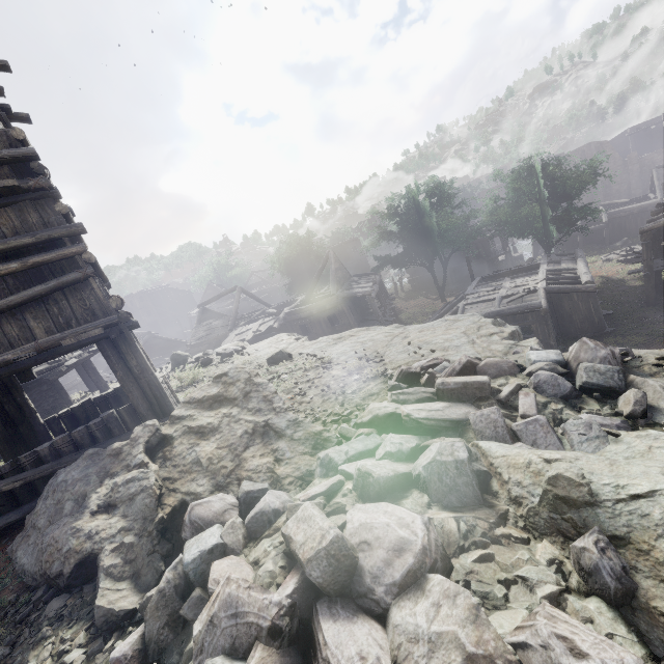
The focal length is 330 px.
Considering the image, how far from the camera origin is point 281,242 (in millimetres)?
43281

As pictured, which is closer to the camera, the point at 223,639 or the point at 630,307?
the point at 223,639

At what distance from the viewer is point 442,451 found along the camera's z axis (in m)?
3.06

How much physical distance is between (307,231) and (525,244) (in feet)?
151

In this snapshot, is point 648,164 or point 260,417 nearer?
point 260,417

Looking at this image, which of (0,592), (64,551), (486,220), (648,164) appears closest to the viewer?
(64,551)

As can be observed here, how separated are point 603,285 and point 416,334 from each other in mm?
26112

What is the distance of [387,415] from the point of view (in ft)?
14.5

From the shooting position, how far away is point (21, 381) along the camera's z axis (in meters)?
8.83

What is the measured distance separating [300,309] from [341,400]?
19.4 m

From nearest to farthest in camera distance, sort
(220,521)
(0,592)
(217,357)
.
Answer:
(220,521), (0,592), (217,357)

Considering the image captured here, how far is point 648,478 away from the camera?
222 centimetres

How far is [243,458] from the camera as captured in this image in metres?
4.37

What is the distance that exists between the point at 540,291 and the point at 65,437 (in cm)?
2164

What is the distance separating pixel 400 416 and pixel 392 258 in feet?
106

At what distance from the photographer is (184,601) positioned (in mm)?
3004

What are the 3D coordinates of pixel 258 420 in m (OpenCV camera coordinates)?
(-1.06, 1.28, 4.80)

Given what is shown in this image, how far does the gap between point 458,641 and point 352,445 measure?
8.07ft

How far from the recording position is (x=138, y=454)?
194 inches

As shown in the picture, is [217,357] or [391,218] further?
[391,218]

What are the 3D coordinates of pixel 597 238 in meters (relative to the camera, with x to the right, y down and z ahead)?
(30.66, -10.86, 38.41)

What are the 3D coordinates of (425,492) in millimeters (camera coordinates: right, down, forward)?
(836, 1427, 2955)

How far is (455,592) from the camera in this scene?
6.04 feet
